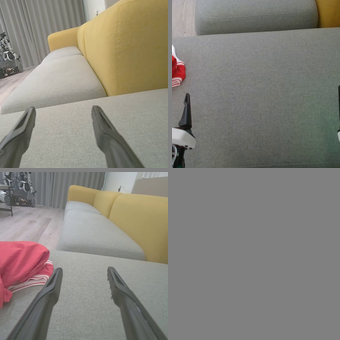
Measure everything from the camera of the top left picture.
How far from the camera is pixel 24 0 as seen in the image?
3372mm

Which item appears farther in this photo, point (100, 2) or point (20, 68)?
point (20, 68)

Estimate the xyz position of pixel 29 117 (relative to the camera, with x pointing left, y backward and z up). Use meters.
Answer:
(0.038, -0.090, -0.023)

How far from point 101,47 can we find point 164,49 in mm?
258

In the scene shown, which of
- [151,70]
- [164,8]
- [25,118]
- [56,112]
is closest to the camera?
[25,118]

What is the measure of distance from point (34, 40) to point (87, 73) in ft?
10.624

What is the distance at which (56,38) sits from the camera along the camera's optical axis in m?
2.882

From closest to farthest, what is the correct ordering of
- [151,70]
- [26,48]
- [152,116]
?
[152,116] < [151,70] < [26,48]

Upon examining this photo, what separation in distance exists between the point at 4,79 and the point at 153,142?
10.656 feet

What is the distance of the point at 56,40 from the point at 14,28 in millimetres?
1484

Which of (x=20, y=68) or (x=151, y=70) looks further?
(x=20, y=68)

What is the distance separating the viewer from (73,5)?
3.527 meters

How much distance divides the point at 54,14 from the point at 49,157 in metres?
3.824

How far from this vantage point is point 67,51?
221.4 centimetres

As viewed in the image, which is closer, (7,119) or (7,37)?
(7,119)

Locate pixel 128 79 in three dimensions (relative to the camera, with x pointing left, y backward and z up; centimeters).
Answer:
(-17.9, -61.3, 1.5)

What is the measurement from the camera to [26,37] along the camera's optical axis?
11.820 ft

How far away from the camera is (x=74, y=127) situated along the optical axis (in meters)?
0.330

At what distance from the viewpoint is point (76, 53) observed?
1863 mm

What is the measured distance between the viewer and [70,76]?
81.6 cm

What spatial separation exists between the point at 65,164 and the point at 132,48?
48.2 centimetres

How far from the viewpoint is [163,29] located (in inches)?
21.84

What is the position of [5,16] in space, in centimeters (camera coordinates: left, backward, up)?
(197.2, -341.3, 170.6)
